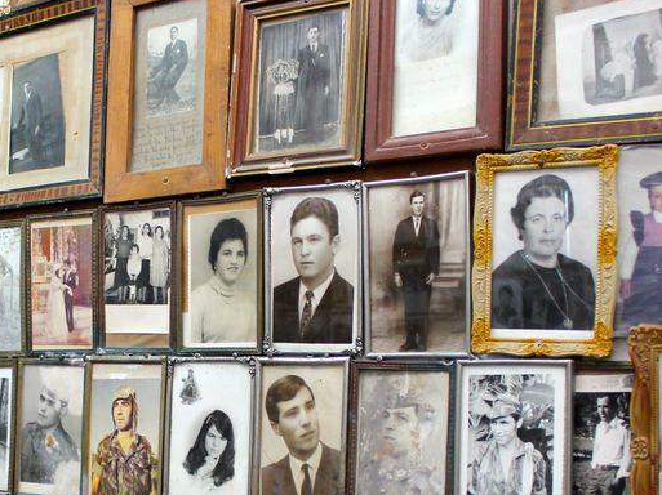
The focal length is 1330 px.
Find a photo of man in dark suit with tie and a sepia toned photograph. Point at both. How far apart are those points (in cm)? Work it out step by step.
Photo of man in dark suit with tie: pixel (416, 270), depth ~ 109.9 cm
Sepia toned photograph: pixel (418, 264), depth ~ 109.8 cm
Gap across the image ~ 0.5 cm
Depth gap = 109.9 - 109.8 = 0.1 cm
Straight-line distance = sqrt(gap across the image**2 + depth gap**2) = sqrt(0.5**2 + 0.1**2) = 0.5 cm
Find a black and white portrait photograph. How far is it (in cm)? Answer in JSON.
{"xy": [514, 456], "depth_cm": 104.6}
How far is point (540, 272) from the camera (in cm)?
104.1
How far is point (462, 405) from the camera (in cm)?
107.0
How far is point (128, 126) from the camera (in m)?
1.261
